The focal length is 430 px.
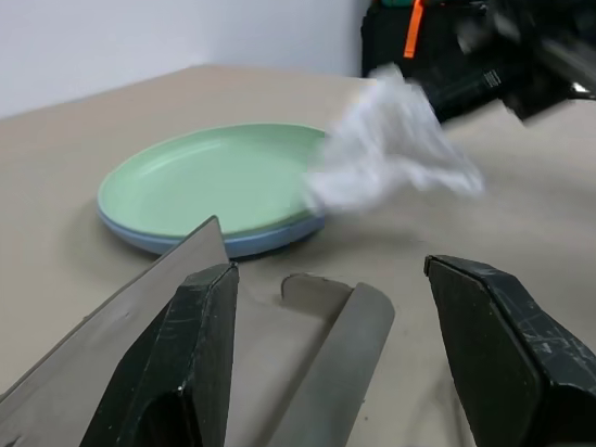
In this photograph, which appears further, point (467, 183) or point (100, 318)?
point (467, 183)

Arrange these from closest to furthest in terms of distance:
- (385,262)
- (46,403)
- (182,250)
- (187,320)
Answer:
1. (187,320)
2. (46,403)
3. (182,250)
4. (385,262)

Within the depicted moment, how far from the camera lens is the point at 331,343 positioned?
162 millimetres

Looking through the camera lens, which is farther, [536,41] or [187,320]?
[536,41]

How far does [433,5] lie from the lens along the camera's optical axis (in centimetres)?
99.3

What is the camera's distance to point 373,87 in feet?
0.702

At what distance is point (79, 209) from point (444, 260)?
28.5 centimetres

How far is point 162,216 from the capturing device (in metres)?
0.280

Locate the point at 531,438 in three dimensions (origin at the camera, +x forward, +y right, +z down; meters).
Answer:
(0.064, 0.035, 0.033)

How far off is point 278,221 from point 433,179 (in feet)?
0.283

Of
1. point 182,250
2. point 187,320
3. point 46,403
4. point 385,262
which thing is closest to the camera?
point 187,320

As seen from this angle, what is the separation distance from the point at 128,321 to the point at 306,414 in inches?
2.71

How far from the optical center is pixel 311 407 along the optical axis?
14.3 centimetres

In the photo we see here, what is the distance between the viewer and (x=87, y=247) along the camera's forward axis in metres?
0.264

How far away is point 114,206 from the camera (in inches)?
10.94

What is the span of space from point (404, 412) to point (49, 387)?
12.4 centimetres

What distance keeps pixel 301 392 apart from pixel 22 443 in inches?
3.27

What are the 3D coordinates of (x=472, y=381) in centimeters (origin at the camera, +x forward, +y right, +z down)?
(8.0, 3.3, 3.0)

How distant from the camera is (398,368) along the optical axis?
0.183 meters

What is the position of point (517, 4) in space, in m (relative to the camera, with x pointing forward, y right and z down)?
(0.190, 0.097, -0.097)

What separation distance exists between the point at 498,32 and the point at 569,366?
190 millimetres

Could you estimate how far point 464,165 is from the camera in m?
0.215

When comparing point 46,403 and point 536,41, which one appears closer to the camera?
point 46,403
